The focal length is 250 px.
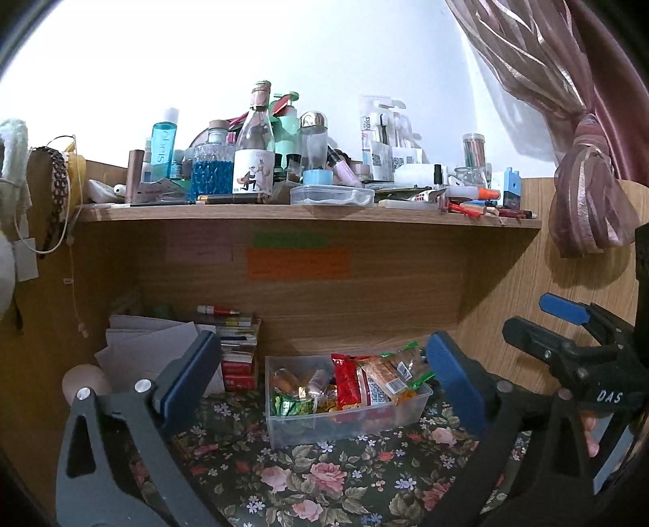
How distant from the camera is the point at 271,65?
405 mm

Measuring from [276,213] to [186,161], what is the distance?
0.24 meters

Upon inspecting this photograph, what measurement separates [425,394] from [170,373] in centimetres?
37.5

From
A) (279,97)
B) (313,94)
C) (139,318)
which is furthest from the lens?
(313,94)

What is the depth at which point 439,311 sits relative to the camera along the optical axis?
1.895 feet

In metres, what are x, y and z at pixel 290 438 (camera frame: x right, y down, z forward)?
(-0.048, 0.252, 0.292)

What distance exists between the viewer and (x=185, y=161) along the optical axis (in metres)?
0.35

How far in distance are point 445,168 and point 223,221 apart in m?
0.39

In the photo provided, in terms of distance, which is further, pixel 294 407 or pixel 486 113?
pixel 486 113

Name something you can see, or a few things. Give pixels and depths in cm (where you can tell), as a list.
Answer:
- red packet (345, 383): 34.9 cm
- clear plastic bin (284, 426)
- curtain (588, 195)
- shelf (308, 211): 25.9 cm

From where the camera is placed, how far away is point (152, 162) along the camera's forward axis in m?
0.29

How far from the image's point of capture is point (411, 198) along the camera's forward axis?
0.29 metres

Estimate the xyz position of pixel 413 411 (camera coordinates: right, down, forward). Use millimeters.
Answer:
(145, 240, 334)

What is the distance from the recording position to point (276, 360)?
427 millimetres

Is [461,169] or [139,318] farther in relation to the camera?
[461,169]

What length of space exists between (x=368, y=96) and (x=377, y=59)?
0.527ft

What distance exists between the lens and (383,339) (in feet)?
1.85

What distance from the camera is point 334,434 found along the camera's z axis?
0.31 m
